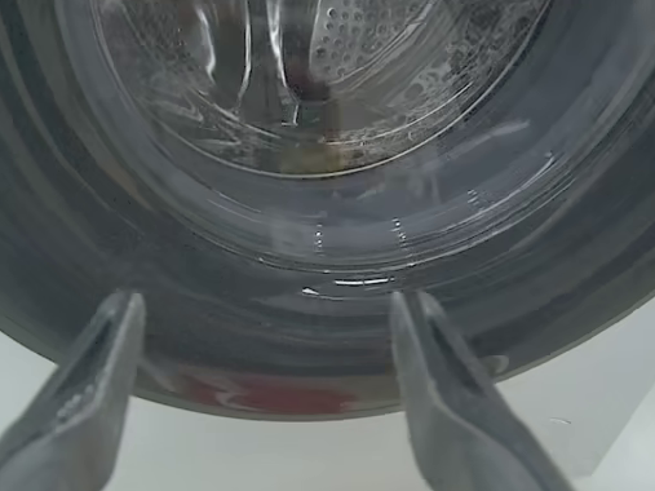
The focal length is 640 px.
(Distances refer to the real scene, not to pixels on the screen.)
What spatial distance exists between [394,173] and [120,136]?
0.153m

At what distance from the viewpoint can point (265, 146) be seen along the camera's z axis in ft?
1.086

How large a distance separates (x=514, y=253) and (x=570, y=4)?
0.132 meters

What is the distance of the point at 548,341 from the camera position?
38.5 centimetres

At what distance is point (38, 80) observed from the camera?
0.238 metres

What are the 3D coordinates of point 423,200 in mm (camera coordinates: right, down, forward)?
(52, -24, 361)

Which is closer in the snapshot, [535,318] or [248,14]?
[248,14]

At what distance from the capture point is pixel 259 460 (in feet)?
1.453

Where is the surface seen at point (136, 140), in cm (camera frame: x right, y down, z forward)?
(-8.7, -4.7, 28.2)

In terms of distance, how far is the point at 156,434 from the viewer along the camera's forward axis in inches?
15.40

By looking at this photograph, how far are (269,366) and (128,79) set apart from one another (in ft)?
0.543

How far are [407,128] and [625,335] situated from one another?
244mm

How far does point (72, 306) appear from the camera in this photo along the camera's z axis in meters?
0.286

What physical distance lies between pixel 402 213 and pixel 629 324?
0.714 feet

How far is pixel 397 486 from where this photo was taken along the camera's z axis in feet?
1.726

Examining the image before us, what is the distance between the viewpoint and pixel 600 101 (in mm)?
346

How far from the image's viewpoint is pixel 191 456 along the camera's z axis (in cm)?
41.8

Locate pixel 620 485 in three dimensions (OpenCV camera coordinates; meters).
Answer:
(0.288, 0.238, 0.656)

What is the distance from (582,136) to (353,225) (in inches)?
5.10
